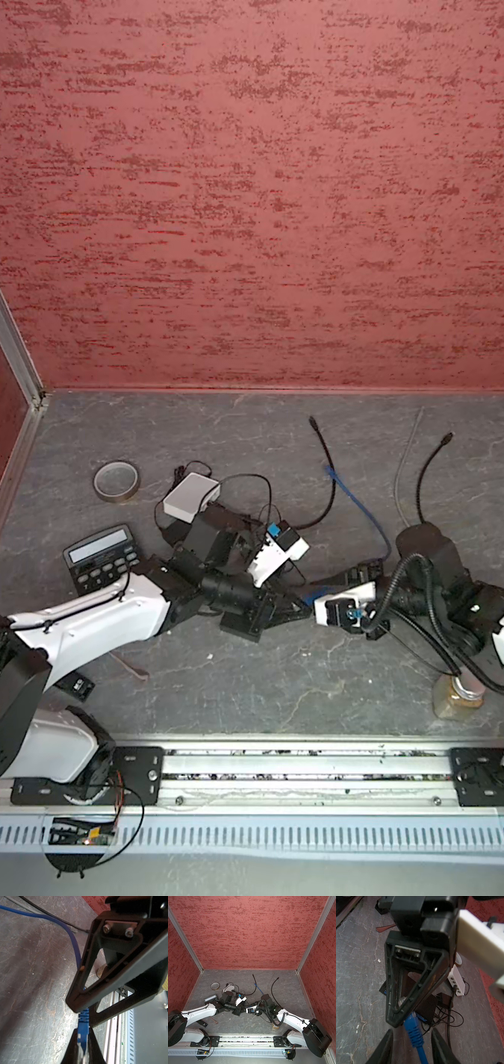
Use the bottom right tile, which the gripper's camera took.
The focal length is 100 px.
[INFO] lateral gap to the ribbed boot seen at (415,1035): 0.6 centimeters to the right.
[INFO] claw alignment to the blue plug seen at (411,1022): 0.2 centimeters to the right and 1.2 centimeters up.
